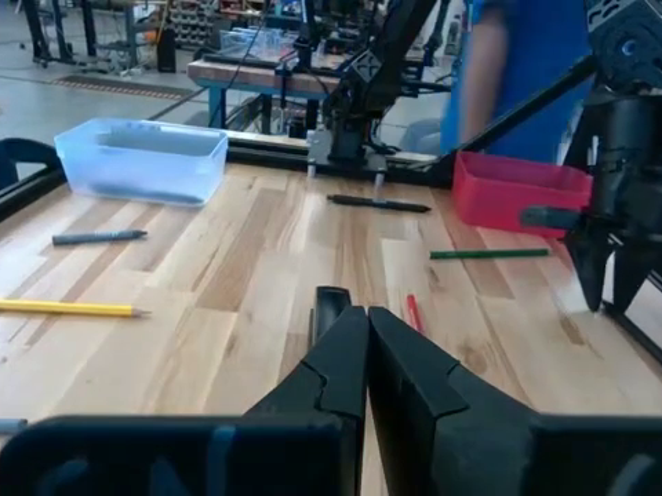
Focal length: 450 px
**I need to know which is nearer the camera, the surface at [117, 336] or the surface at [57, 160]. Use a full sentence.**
Depth-wise, of the surface at [117, 336] and the surface at [57, 160], the nearer is the surface at [117, 336].

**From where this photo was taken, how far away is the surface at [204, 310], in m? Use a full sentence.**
From the viewpoint of this photo, the surface at [204, 310] is 0.384 meters away.

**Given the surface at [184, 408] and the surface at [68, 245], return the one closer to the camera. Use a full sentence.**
For the surface at [184, 408] versus the surface at [68, 245], closer to the camera is the surface at [184, 408].

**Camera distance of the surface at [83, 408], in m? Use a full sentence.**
Judging by eye, the surface at [83, 408] is 0.281 meters from the camera.

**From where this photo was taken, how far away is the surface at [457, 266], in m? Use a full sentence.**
The surface at [457, 266] is at a depth of 0.501 meters.

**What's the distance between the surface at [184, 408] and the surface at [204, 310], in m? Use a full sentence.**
The distance of the surface at [184, 408] from the surface at [204, 310] is about 0.107 meters.

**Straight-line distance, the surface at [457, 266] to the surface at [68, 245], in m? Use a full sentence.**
As the crow flies, the surface at [457, 266] to the surface at [68, 245] is 0.410 meters.

